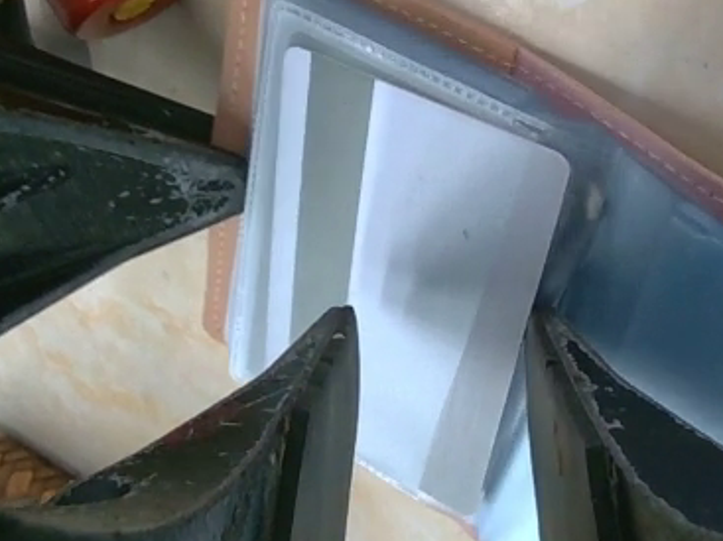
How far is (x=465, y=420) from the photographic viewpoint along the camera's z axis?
0.540 ft

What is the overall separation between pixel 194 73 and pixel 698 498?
15.2 cm

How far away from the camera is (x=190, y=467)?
0.082m

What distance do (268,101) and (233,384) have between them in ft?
0.330

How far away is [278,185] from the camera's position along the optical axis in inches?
6.65

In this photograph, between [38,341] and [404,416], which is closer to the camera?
[404,416]

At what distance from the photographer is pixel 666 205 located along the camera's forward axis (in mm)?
123

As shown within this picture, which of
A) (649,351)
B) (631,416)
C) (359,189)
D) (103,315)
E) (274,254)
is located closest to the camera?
(631,416)

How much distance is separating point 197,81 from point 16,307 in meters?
0.060

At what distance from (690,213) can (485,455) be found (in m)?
0.067

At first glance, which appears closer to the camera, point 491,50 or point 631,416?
point 631,416

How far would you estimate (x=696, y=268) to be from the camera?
12.2cm

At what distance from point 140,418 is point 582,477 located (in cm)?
22.3

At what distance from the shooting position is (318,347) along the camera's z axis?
4.74 inches

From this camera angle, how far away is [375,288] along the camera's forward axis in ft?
0.538

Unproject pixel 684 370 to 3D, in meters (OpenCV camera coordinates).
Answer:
(0.051, 0.016, 0.130)

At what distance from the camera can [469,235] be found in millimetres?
145

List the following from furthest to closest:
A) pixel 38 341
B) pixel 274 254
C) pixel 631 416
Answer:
1. pixel 38 341
2. pixel 274 254
3. pixel 631 416

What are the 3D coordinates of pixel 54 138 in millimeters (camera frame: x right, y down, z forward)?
(-52, -23, 151)

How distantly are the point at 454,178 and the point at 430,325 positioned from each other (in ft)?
0.102

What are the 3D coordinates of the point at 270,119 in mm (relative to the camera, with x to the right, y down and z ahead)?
(-17, -29, 163)

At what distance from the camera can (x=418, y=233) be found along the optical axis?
15.2cm

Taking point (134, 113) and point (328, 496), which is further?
point (134, 113)
